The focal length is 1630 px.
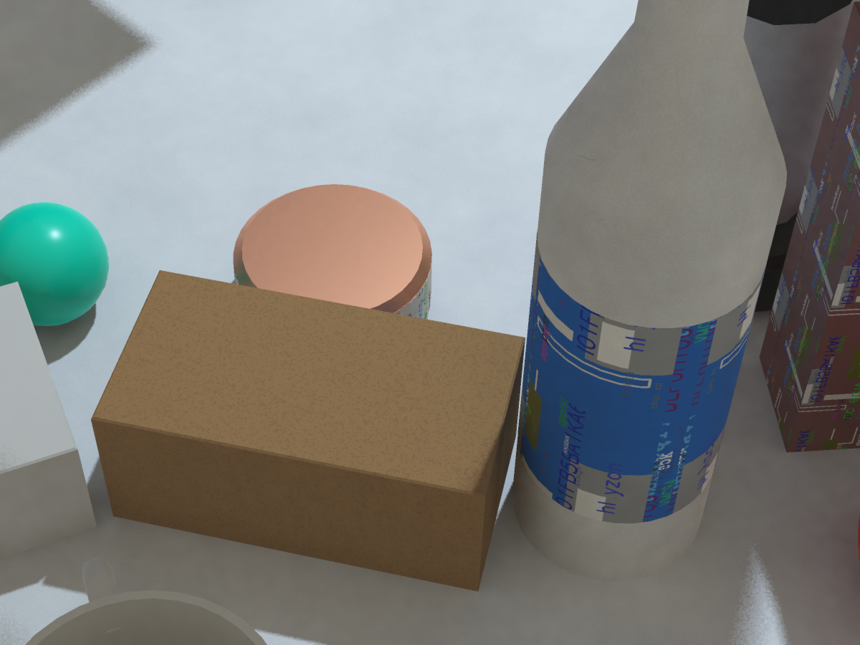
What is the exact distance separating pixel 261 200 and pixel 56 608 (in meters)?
0.228

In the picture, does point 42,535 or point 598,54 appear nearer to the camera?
point 42,535

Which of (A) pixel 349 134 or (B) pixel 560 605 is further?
(A) pixel 349 134

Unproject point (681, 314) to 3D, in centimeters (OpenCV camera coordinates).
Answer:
(7.9, -0.3, 51.1)

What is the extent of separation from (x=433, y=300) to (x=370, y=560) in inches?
5.60

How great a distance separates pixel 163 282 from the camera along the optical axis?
25.18 inches

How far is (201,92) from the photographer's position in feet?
2.657

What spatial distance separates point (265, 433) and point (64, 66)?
31.1cm

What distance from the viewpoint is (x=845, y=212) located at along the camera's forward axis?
22.82 inches

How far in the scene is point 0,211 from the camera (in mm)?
754

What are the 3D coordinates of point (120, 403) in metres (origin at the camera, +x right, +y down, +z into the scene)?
(-0.114, 0.030, 0.600)

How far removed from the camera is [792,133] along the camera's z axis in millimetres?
665

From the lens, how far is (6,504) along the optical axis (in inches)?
23.91

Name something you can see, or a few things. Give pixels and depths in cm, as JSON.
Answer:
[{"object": "can", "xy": [338, 249], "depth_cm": 69.3}]

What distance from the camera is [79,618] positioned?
0.506 metres

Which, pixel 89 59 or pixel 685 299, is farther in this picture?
pixel 89 59

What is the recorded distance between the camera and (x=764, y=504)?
2.145 ft

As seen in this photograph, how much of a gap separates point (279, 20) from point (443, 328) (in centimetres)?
28.5
